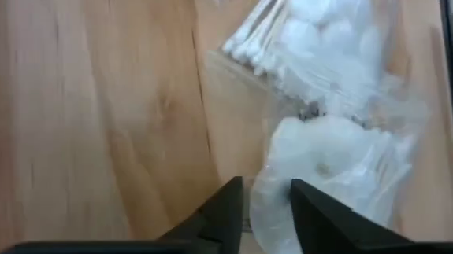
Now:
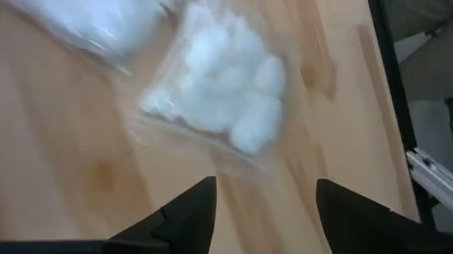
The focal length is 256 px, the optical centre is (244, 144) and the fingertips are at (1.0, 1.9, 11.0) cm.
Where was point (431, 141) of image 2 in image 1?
out of view
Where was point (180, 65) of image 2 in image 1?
[283, 6]
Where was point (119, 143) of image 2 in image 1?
[187, 76]
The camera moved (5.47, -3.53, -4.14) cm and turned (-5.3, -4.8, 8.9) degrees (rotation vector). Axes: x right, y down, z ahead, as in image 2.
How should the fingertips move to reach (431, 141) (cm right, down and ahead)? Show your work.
Same point in image 1: out of view, so can't triangulate
Depth by eye ≈ 27.3 cm
Right of the camera ≈ 20.2 cm
Down from the camera ≈ -0.3 cm
From the fingertips = (right, down, depth) - fingertips = (20.2, -0.3, 27.3) - (1.0, 1.9, 11.0) = (19.2, -2.2, 16.3) cm
Between the fingers? no
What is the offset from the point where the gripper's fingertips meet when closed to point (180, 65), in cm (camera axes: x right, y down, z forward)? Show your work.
Same point in image 1: (283, 6)
Lens distortion: small
With the camera's turn undone = (283, 6) rotated by (5.3, 4.8, -8.9) degrees = (283, -35)
Shift in x = 283 - 180 = 103 px
Pixels from centre = 283 - 244 = 39 px
Depth = (focal length · move right - pixels from centre · move ahead) / shift = (256 · 5.47 - 39 · (-4.14)) / 103 = (1400.32 - (-161.46)) / 103 = 1561.78 / 103 = 15.2 cm
Right of the camera = (x - centre x) · depth / focal length = (180 - 244) · 15.2 / 256 = -3.8 cm
Down from the camera = (y - centre y) · depth / focal length = (65 - 144) · 15.2 / 256 = -4.7 cm
From the fingertips = (right, down, depth) - fingertips = (-3.8, -4.7, 15.2) - (1.0, 1.9, 11.0) = (-4.8, -6.6, 4.2) cm
Between the fingers? no
